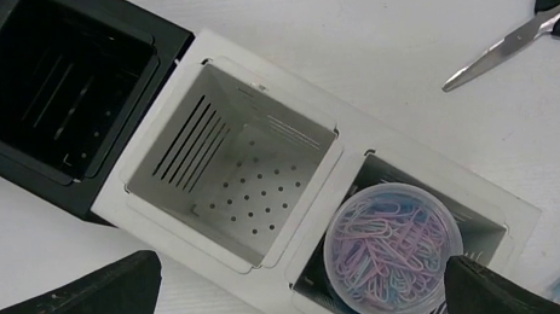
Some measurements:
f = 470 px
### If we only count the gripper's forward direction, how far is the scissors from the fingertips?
The scissors: 26.7 centimetres.

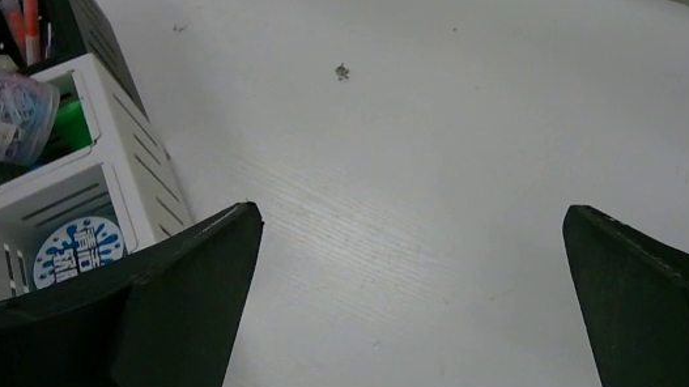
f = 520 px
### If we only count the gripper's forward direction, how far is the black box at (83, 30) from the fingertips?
The black box at (83, 30): 25.5 centimetres.

